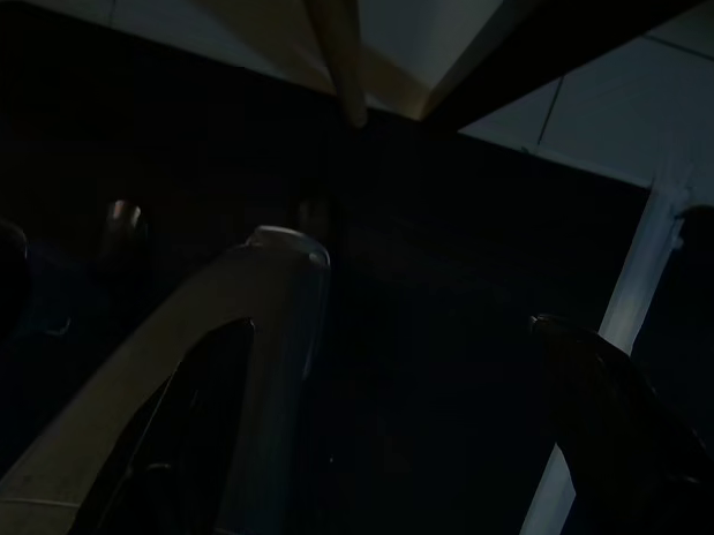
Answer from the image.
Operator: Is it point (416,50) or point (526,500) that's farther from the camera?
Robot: point (526,500)
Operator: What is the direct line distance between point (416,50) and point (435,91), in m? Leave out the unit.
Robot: 0.06
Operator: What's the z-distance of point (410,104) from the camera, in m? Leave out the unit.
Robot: 0.57
